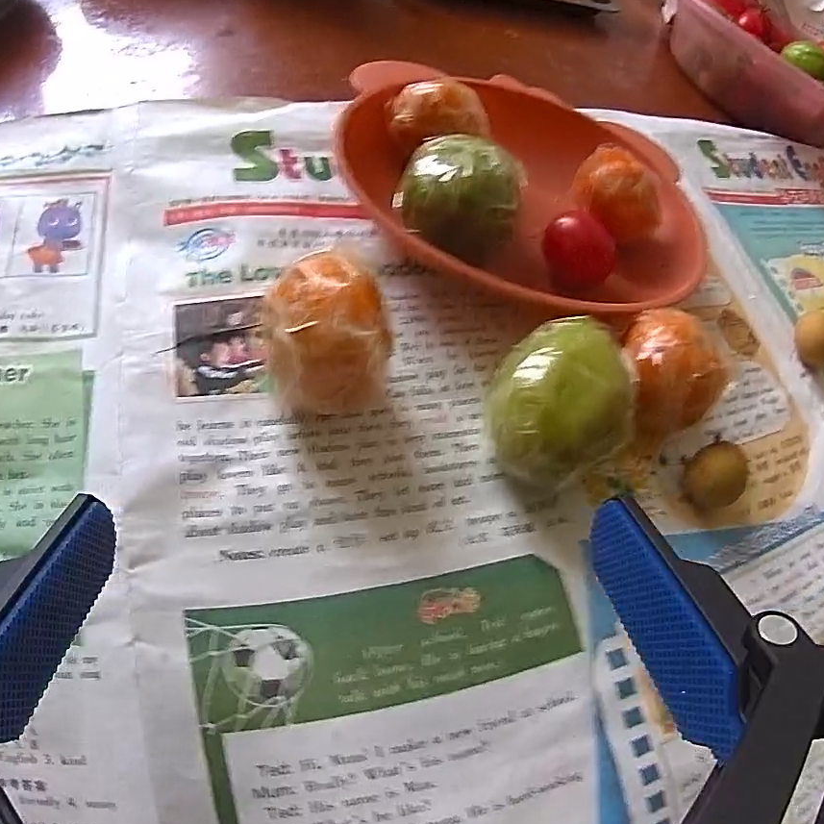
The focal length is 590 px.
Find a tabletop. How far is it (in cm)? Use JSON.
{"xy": [207, 47], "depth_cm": 29.5}
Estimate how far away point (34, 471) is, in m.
0.148
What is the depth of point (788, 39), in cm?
39.0
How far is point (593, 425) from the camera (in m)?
0.146
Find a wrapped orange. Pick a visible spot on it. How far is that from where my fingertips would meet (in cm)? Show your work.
Where the fingertips would meet: pixel (349, 499), depth: about 13.1 cm
Wrapped orange: pixel (329, 329), depth: about 14.7 cm
Forward = object depth - fingertip depth = 14.7 - 13.1 = 1.6 cm
Right of the fingertips: about -0.5 cm
Down from the fingertips: about -3.9 cm
Distance = sqrt(forward^2 + right^2 + down^2) = sqrt(1.6^2 + (-0.5)^2 + (-3.9)^2) = 4.2 cm
